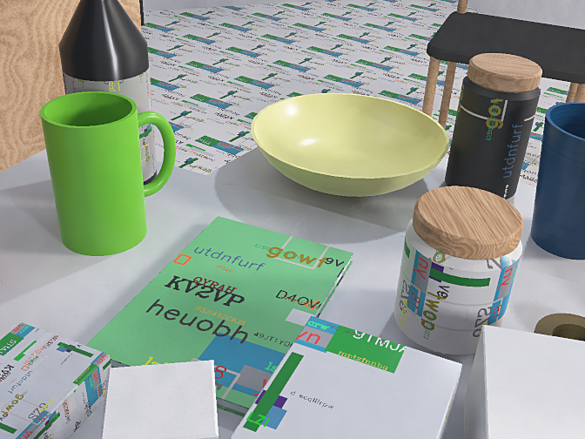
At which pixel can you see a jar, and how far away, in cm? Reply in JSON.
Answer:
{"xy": [457, 267], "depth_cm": 41.0}

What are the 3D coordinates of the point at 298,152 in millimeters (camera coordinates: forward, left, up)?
(686, -6, 67)

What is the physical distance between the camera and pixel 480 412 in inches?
13.60

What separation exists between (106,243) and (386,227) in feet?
0.764

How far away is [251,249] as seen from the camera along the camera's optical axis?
0.532m

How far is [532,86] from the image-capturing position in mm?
570

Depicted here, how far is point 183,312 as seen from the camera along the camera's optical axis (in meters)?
0.466

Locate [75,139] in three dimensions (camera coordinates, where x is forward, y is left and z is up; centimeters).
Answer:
(47.9, 15.1, 5.6)

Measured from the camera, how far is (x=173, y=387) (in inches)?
12.83

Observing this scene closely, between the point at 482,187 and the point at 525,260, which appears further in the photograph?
the point at 482,187

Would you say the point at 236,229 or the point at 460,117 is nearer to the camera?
the point at 236,229

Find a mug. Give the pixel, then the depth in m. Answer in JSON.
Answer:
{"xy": [101, 169], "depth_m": 0.494}

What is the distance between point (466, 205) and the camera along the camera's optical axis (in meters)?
0.436

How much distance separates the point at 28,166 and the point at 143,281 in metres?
0.219

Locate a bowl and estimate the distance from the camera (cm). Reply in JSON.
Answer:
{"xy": [349, 143], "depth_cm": 71.1}

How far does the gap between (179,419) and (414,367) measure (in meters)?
0.123

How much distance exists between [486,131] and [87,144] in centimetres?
33.1

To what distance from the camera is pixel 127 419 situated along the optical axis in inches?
12.15

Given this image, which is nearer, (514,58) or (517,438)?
(517,438)

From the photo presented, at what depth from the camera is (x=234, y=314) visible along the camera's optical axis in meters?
0.466
